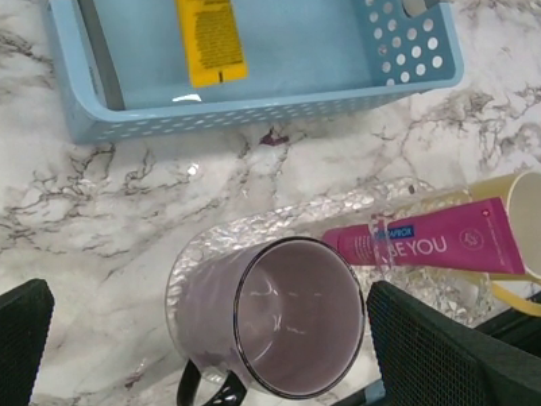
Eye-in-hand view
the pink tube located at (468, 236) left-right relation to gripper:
right
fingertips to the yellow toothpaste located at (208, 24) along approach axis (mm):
199
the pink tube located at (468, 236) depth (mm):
302
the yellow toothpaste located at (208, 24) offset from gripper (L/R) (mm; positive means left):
7
